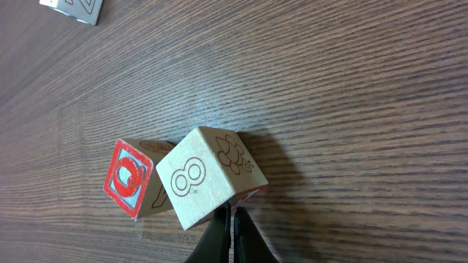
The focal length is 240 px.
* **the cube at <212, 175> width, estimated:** 3.8 centimeters.
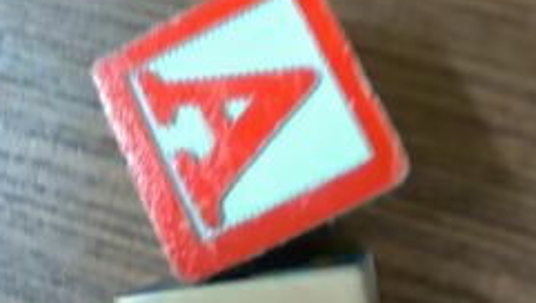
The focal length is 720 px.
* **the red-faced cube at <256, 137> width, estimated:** 2.9 centimeters.
